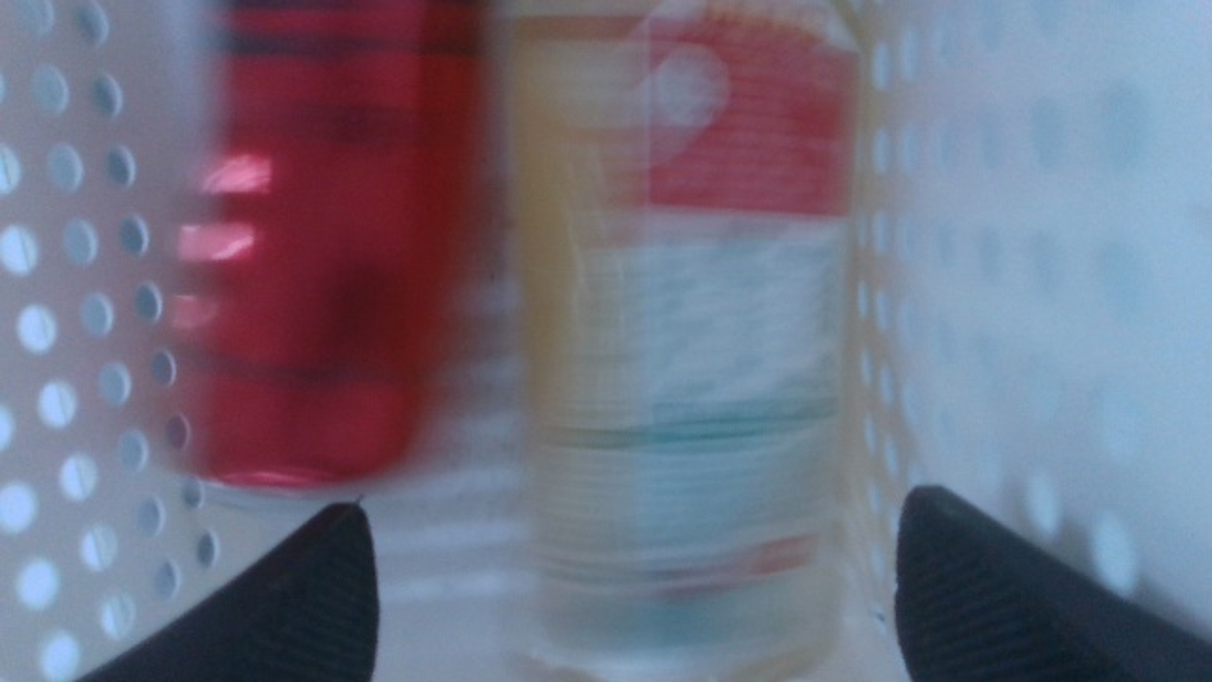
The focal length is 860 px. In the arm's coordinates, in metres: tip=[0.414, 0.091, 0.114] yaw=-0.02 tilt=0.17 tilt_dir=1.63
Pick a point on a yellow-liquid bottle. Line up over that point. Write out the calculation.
Yellow-liquid bottle: pixel (692, 324)
Spot straight below the gripper: (629, 416)
Error right in the image ≈ 0.014 m
Error up in the image ≈ 0.020 m
Image right, in the arm's axes = (cos(yaw), sin(yaw)) = (cos(-0.02), sin(-0.02)) = (1.000, -0.020)
Image up, in the arm's axes = (-sin(yaw), cos(yaw)) = (0.020, 1.000)
Move = error right · image right + error up · image up = 0.014 · (1.000, -0.020) + 0.020 · (0.020, 1.000) = (0.014, 0.020) m
New position = tip + move = (0.414, 0.091) + (0.014, 0.020) = (0.428, 0.111) m
Distance to move = √(0.014² + 0.020²) = 0.024 m
Already lined up (within 0.02 m)? 0.024 ≥ 0.02, so no
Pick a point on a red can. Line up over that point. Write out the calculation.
Red can: pixel (311, 247)
Spot straight below the gripper: (629, 416)
Error right in the image ≈ -0.068 m
Error up in the image ≈ 0.041 m
Image right, in the arm's axes = (cos(yaw), sin(yaw)) = (cos(-0.02), sin(-0.02)) = (1.000, -0.020)
Image up, in the arm's axes = (-sin(yaw), cos(yaw)) = (0.020, 1.000)
Move = error right · image right + error up · image up = -0.068 · (1.000, -0.020) + 0.041 · (0.020, 1.000) = (-0.067, 0.042) m
New position = tip + move = (0.414, 0.091) + (-0.067, 0.042) = (0.347, 0.133) m
Distance to move = √((-0.067)² + 0.042²) = 0.079 m
Already lined up (within 0.02 m)? 0.079 ≥ 0.02, so no
